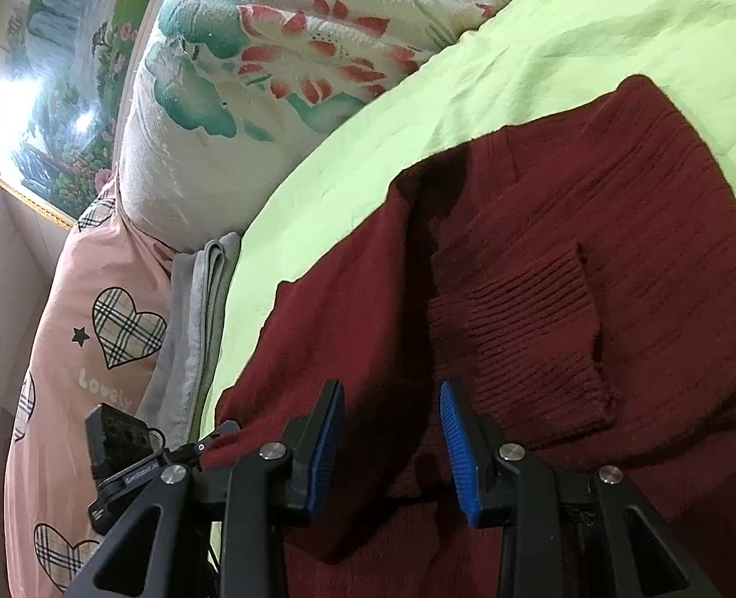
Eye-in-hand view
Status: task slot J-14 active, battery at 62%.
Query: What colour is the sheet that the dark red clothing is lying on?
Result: It is lying on a light green sheet.
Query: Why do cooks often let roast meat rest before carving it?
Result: Resting helps the meat keep more of its juices when it is cut.
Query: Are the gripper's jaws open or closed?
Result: The jaws are open, with a gap between them.
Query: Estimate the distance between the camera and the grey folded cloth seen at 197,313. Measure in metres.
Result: 0.593 meters from the camera.
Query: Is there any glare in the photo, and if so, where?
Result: Yes, on the picture at upper left.
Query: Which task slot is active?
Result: The active task slot is J-14.
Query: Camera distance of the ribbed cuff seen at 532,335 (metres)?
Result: Close to 0.127 meters.
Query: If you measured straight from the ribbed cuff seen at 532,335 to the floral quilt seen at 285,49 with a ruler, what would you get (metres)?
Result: Roughly 0.424 meters in a straight line.
